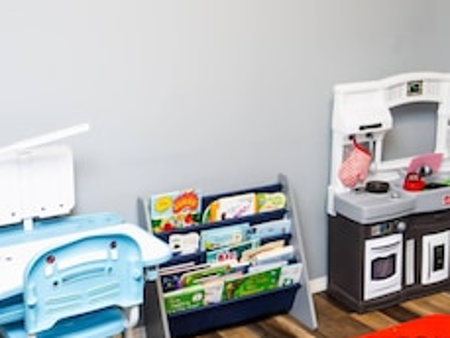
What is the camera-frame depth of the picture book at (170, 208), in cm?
323.0
